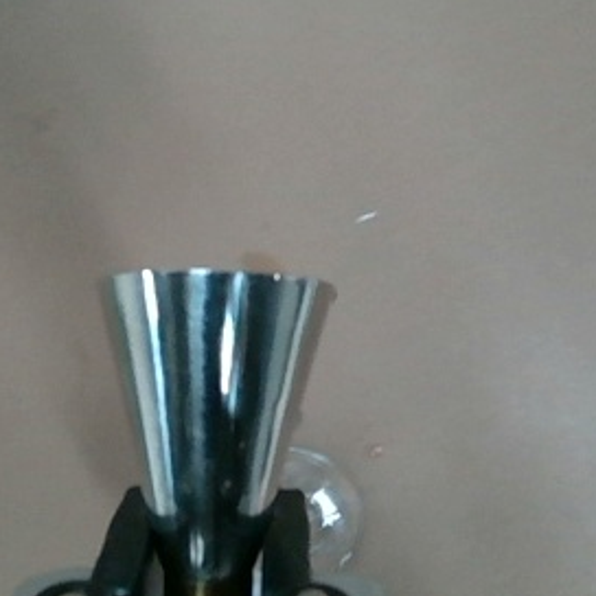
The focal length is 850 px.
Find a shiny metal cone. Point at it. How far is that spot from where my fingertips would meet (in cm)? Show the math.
Where the fingertips would meet: pixel (212, 573), depth ≈ 16.4 cm
Shiny metal cone: pixel (211, 347), depth ≈ 13.6 cm
Ahead = object depth − fingertip depth = 13.6 − 16.4 = -2.8 cm
Right of the fingertips ≈ 0.2 cm
Down from the fingertips ≈ -4.7 cm
Distance = √(ahead² + right² + down²) = √((-2.8)² + 0.2² + (-4.7)²) = 5.5 cm
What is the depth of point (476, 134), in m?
0.370
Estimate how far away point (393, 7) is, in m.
0.367
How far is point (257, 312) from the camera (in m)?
0.137
